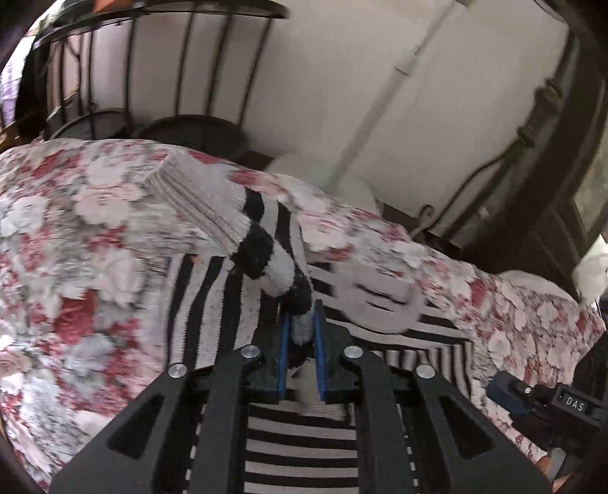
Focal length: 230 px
Tell me the distance from the viewpoint to point column 358, row 235. Answer in millimeters. Roughly is fine.
391
So how far away from us is point column 320, row 137 in this picture, in millimeters? Roughly is fine.
703
What's the distance to point column 417, row 201 from the camera position, in millimeters? Roughly is fine.
801
what is distance between point column 320, row 137 and point column 418, row 260
Answer in millimeters. Roughly is fine.
522
How far into the scene is point column 418, row 260, counting from the camera, in millimeters? Roughly is fine.
389
Between point column 107, row 231 and point column 363, row 150, which is nearer the lens?
point column 107, row 231
